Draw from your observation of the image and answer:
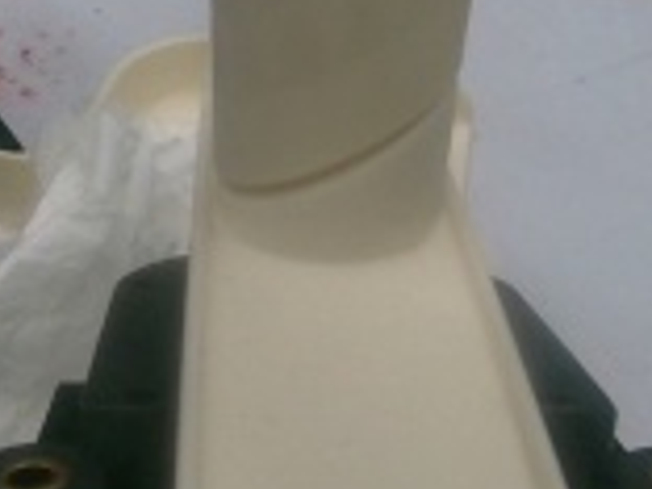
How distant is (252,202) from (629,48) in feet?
0.856

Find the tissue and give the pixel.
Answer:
(18, 328)

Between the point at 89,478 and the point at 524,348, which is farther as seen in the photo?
the point at 524,348

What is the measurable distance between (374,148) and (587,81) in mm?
232

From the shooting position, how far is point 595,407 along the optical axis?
0.085 meters

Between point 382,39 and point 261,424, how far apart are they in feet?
0.132

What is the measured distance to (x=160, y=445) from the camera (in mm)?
79

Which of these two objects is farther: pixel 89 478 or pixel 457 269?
pixel 457 269

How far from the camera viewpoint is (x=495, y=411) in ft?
0.267

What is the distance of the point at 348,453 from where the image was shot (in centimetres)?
7.7

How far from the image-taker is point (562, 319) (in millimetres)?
230

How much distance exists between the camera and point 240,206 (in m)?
0.106

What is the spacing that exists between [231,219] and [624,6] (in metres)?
0.289

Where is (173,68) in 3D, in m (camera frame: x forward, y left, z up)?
(0.263, 0.044, 0.050)

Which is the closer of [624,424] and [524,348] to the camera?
[524,348]

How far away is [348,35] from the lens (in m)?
0.092

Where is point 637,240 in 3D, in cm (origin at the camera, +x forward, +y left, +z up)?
(25.5, -8.3, 0.1)

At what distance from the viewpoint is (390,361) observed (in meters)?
0.087
